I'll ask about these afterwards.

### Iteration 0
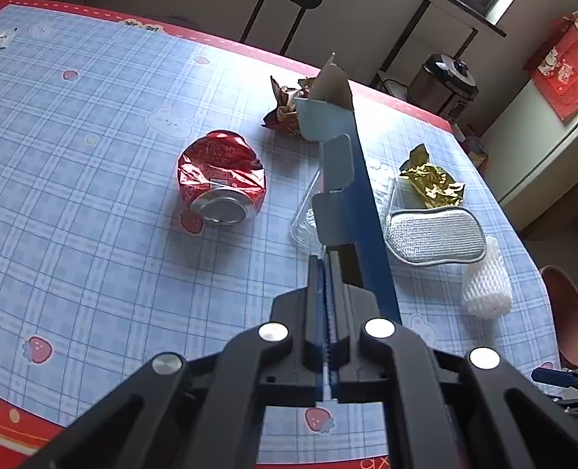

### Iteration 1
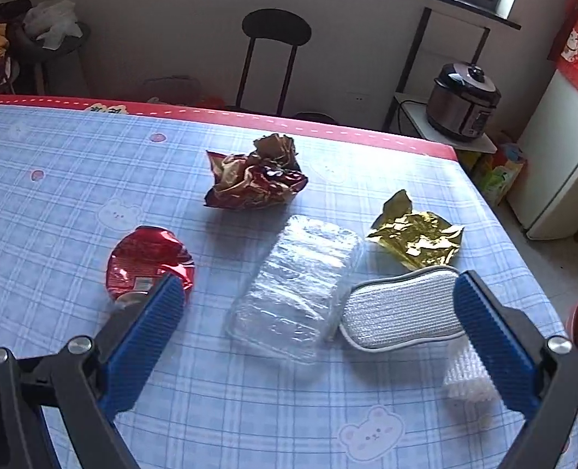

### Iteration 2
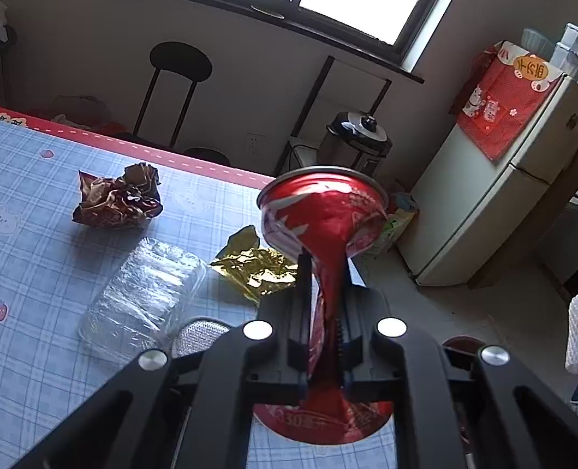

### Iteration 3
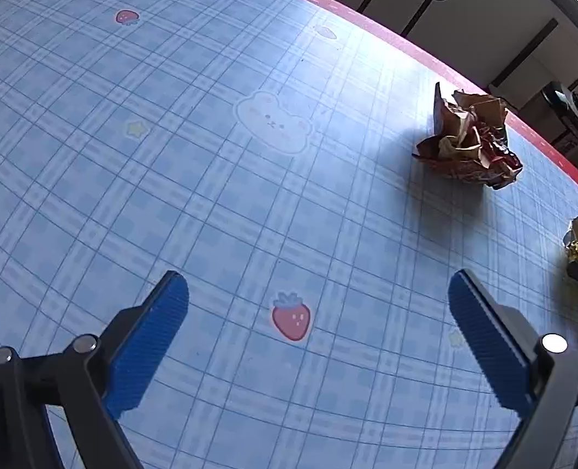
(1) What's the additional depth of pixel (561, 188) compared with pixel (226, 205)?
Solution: Roughly 18.1 centimeters
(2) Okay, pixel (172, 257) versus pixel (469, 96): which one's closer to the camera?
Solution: Pixel (172, 257)
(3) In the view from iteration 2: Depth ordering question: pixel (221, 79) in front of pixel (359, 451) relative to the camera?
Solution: Nope
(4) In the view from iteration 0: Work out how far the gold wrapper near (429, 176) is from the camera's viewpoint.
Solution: Roughly 51.2 centimeters
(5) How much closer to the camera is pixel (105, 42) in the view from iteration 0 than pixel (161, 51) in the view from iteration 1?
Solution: 69.6 centimeters
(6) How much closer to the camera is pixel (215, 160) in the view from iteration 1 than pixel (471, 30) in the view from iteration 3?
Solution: 54.1 centimeters
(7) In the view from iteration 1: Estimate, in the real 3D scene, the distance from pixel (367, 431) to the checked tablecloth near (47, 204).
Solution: Roughly 50.0 centimeters
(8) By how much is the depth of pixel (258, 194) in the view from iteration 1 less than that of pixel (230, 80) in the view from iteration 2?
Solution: 89.9 centimeters
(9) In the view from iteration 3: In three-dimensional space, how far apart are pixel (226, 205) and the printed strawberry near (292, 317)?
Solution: Roughly 8.3 centimeters
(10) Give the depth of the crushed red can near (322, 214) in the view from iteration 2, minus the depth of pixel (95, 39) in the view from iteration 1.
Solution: -92.0 centimeters
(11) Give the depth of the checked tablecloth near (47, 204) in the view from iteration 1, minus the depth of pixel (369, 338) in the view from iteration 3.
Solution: 18.9 centimeters
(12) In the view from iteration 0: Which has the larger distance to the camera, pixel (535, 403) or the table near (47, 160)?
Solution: The table near (47, 160)
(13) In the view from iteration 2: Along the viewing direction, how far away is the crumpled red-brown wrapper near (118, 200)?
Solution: Roughly 43.1 centimeters
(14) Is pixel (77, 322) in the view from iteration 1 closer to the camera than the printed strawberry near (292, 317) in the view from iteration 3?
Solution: Nope
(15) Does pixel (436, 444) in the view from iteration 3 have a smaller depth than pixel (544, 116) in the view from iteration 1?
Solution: Yep
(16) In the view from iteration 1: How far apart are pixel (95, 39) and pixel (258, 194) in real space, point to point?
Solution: Roughly 122.0 centimeters
